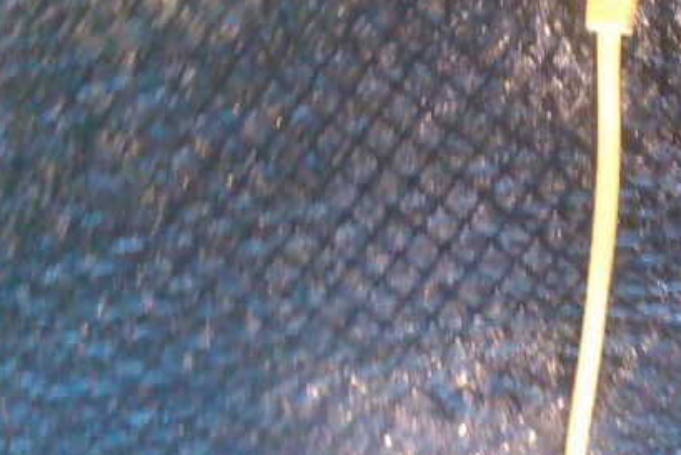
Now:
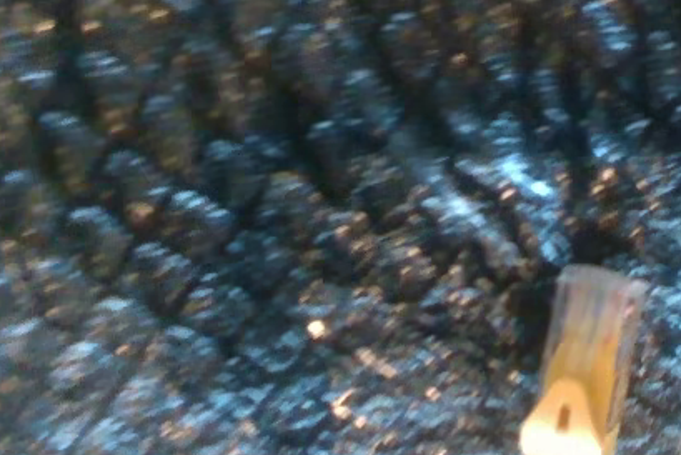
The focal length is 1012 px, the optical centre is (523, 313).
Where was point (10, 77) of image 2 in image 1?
out of view
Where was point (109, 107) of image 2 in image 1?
out of view
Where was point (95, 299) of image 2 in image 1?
out of view
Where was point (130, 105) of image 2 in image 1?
out of view
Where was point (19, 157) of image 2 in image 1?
out of view
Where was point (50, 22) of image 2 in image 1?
out of view
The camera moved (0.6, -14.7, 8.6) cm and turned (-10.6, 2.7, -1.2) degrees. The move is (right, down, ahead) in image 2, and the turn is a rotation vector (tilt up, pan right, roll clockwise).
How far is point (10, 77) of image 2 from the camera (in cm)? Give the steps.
Same point in image 1: out of view, so can't triangulate
Depth ~ 12.3 cm
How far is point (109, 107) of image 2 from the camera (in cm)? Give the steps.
Same point in image 1: out of view, so can't triangulate
Depth ~ 12.7 cm
